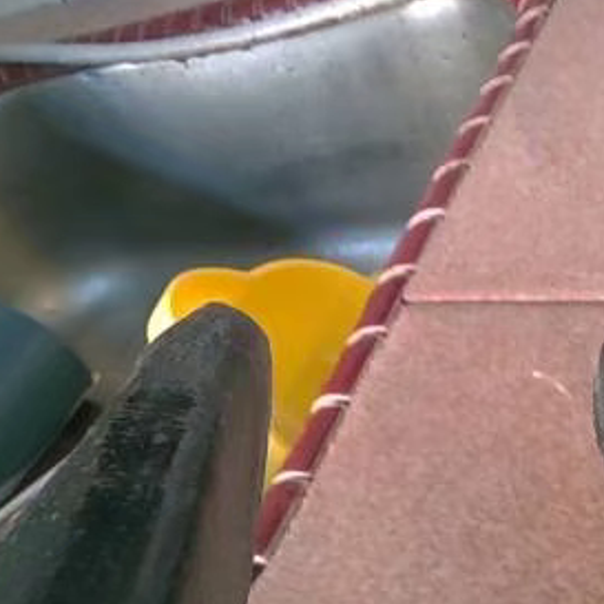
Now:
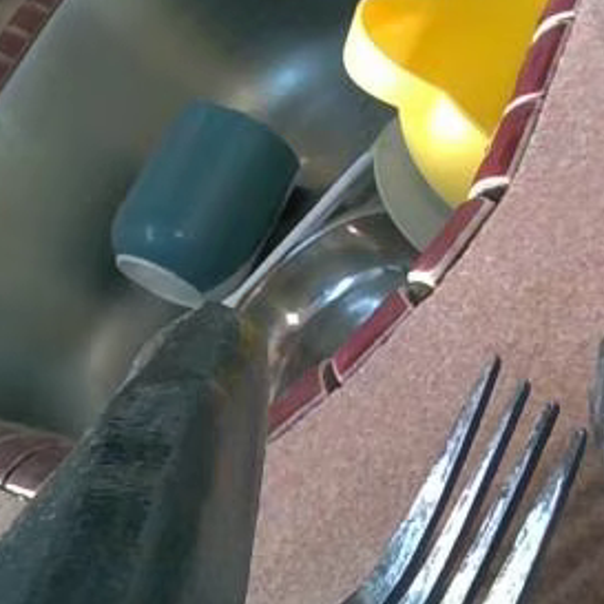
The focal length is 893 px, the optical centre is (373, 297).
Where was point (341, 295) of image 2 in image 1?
hidden
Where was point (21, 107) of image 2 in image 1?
out of view
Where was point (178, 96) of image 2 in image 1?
out of view
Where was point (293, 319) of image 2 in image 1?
hidden
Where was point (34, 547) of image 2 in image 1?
on the gripper
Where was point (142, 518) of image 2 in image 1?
on the gripper
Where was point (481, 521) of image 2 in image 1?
out of view
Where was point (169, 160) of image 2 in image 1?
out of view
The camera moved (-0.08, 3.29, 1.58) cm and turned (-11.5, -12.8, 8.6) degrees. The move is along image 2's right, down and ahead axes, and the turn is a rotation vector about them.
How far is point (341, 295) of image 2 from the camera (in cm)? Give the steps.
Match in image 1: hidden, so can't triangulate
Depth by eye ≈ 40.9 cm
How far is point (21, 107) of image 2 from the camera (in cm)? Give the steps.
Match in image 1: out of view, so can't triangulate
Depth by eye ≈ 49.4 cm
